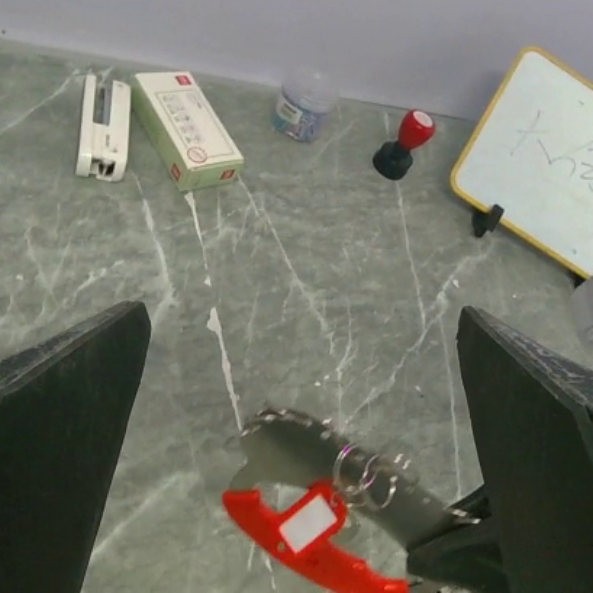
- depth at the red oblong fob at (295, 535): 27.6 centimetres
- the red oblong fob at (295, 535) lateral offset: Left: 1.6 centimetres
